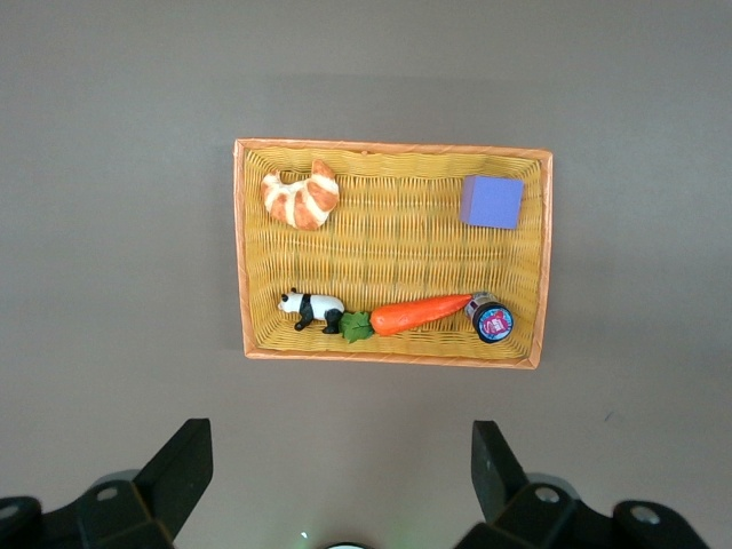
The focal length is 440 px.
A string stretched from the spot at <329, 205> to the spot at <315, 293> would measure 13.2 cm.
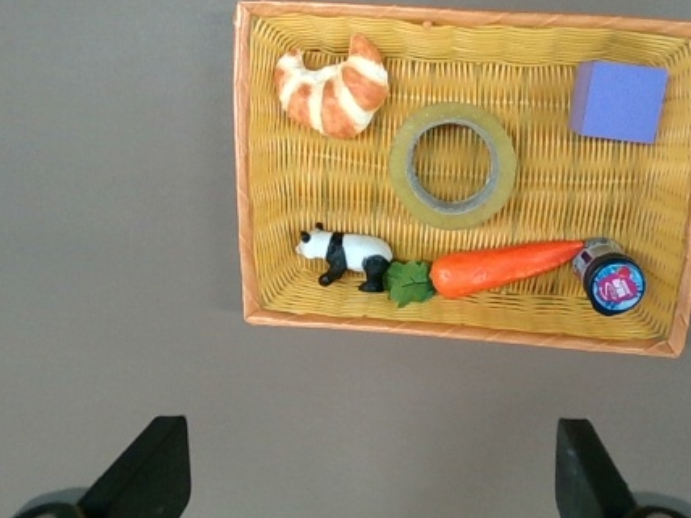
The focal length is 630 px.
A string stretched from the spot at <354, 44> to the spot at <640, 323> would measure 35.7 cm.
